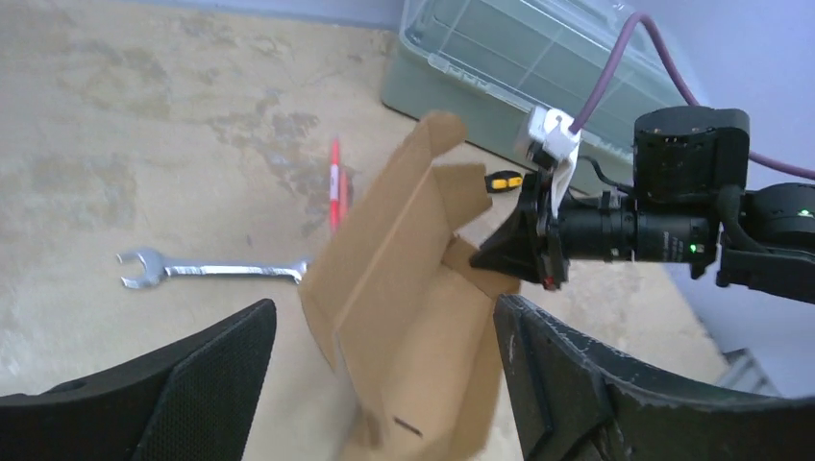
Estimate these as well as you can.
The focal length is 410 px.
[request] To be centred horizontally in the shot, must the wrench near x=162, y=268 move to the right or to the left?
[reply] right
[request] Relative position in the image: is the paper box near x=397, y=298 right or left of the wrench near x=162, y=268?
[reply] right
